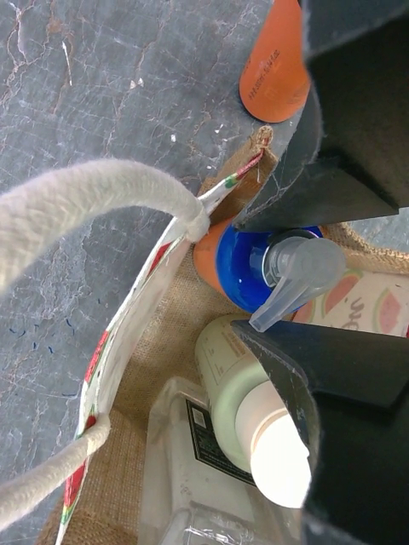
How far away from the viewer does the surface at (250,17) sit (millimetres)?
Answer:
280 millimeters.
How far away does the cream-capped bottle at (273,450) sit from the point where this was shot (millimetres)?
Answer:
144 millimeters.
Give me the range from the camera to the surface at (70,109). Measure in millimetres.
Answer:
269 millimeters.
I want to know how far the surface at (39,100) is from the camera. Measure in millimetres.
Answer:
266 millimeters.
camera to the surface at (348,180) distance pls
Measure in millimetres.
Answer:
71 millimeters.
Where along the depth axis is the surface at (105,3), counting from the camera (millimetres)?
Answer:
266 millimeters.
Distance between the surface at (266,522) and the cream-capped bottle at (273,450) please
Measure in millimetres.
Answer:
45 millimeters.
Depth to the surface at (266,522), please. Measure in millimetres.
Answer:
158 millimeters.
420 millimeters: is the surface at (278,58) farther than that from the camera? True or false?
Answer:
False.
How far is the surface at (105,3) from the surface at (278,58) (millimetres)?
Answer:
165 millimeters.
